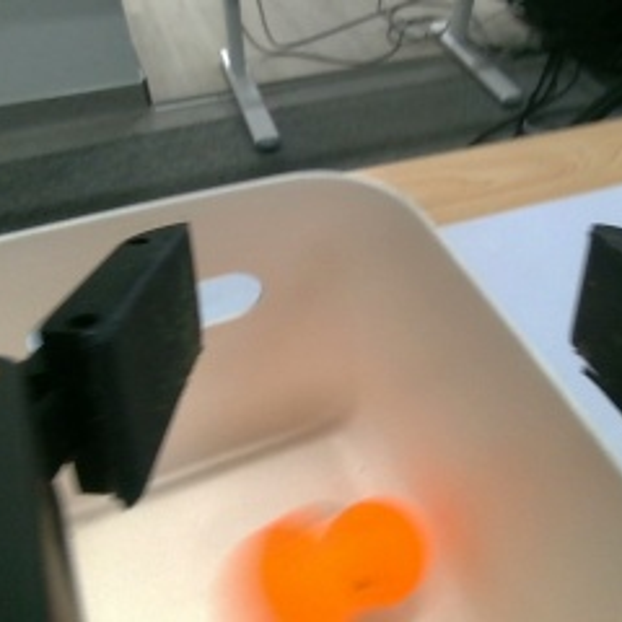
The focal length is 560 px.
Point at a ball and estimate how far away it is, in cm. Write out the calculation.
Pixel: (348, 555)
Edge pixels: (334, 575), (418, 533)
Span in the image = sqrt((418 - 334)^2 + (575 - 533)^2) = 94 px
Actual span ≈ 3.8 cm
Depth = focal length * actual span / span in the image = 560 * 3.8 / 94 = 22.6 cm
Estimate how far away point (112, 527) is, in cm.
25.2
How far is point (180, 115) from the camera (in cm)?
168.1
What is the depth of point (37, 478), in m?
0.058
